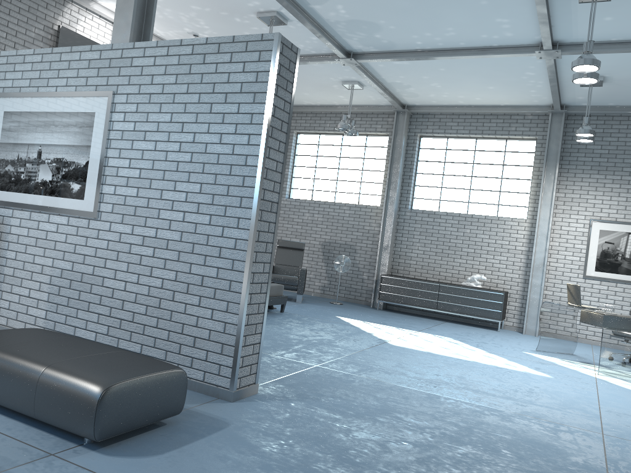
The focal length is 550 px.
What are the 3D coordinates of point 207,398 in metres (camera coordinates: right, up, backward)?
(-0.72, -1.09, -3.67)

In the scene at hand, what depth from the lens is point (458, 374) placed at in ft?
17.8

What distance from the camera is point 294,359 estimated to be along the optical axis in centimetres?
519

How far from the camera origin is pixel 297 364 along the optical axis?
497 cm

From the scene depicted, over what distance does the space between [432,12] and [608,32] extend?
208 centimetres

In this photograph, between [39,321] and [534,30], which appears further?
[534,30]

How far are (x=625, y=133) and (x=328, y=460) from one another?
340 inches

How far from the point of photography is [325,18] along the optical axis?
7014 mm

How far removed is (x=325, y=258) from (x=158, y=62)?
767cm

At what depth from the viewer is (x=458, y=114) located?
10.4 meters

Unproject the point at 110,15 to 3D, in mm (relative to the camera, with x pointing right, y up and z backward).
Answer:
(-2872, 3105, -7660)

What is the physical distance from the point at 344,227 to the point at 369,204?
2.31 ft

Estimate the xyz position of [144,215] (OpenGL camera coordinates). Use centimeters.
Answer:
(-128, 16, -410)

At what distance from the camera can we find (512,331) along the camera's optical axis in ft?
31.6

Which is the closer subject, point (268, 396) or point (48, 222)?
point (268, 396)

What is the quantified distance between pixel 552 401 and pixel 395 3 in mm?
4585

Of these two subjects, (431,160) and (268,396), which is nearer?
(268,396)

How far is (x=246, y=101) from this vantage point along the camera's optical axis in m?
3.76

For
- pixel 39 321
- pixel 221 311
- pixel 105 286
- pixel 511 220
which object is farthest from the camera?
pixel 511 220

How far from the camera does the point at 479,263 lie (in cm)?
1008

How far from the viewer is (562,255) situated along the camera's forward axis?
9.48m

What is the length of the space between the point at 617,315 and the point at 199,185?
5.24m

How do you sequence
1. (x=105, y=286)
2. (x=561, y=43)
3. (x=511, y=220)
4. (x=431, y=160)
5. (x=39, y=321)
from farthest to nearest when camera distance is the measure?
(x=431, y=160)
(x=511, y=220)
(x=561, y=43)
(x=39, y=321)
(x=105, y=286)
